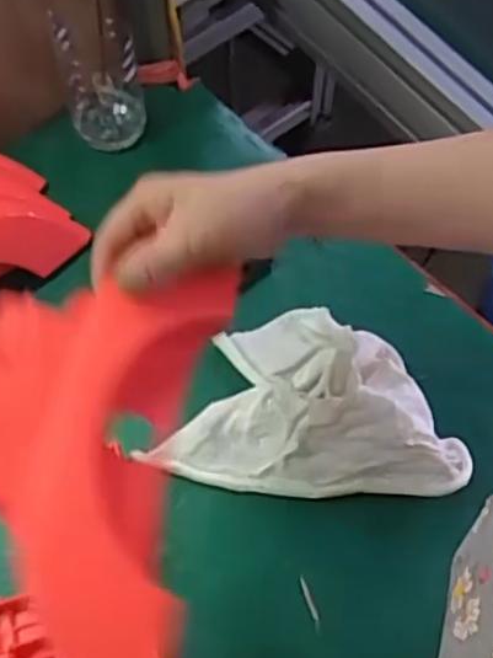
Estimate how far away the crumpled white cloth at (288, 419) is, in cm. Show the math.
Edges: (136, 455), (470, 455)
Physical size ≈ 23.2 cm
Apparent size = 470 − 136 = 334 px
Focal length ≈ 760 px
Depth = focal length × physical size ÷ apparent size = 760 × 23.2 ÷ 334 = 52.8 cm
